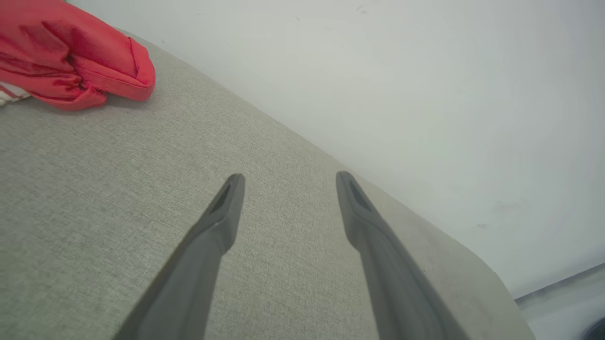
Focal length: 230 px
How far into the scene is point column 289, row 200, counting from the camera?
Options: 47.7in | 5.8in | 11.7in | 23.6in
11.7in

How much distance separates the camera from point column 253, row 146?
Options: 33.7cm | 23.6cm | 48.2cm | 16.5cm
33.7cm

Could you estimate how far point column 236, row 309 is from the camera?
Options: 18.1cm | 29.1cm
18.1cm

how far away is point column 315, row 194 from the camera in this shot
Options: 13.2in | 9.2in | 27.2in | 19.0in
13.2in

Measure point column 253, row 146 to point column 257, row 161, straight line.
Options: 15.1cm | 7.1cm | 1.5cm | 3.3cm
3.3cm

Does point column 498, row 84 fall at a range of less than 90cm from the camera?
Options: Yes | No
Yes

